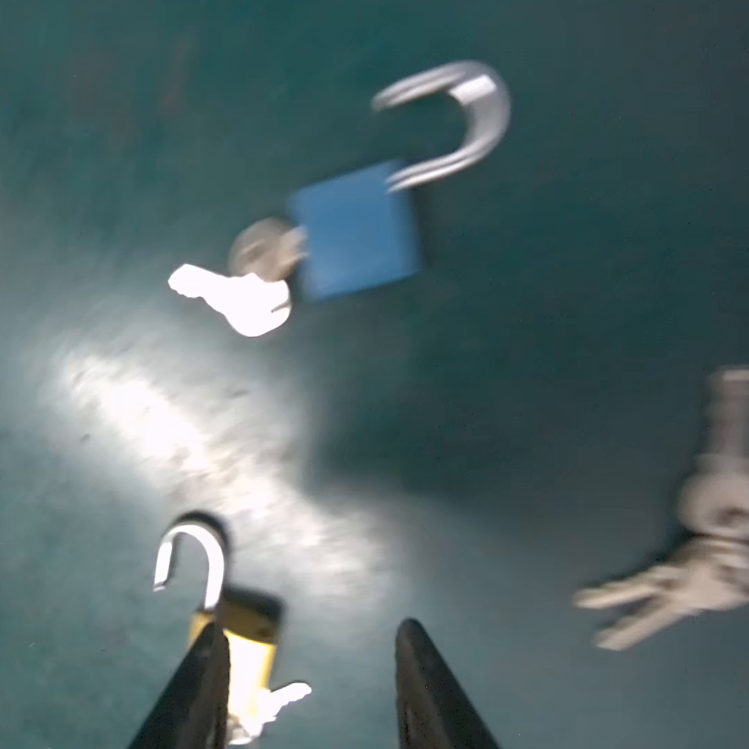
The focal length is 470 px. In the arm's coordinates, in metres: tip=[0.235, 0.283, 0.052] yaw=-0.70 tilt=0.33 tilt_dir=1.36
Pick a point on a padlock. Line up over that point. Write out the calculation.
Padlock: at (250, 628)
Going straight down, the gripper lands at: (331, 546)
Error right in the image ≈ -0.023 m
Error up in the image ≈ -0.024 m
Image right, in the arm's axes = (cos(yaw), sin(yaw)) = (cos(-0.70), sin(-0.70)) = (0.765, -0.644)
Image up, in the arm's axes = (-sin(yaw), cos(yaw)) = (0.644, 0.765)
Move = error right · image right + error up · image up = -0.023 · (0.765, -0.644) + (-0.024) · (0.644, 0.765) = (-0.033, -0.004) m
Target = tip + move = (0.235, 0.283) + (-0.033, -0.004) = (0.202, 0.279) m
Length of the move = √((-0.033)² + (-0.004)²) = 0.033 m
Lined up to begin with (within 0.02 m)? 0.033 ≥ 0.02, so no
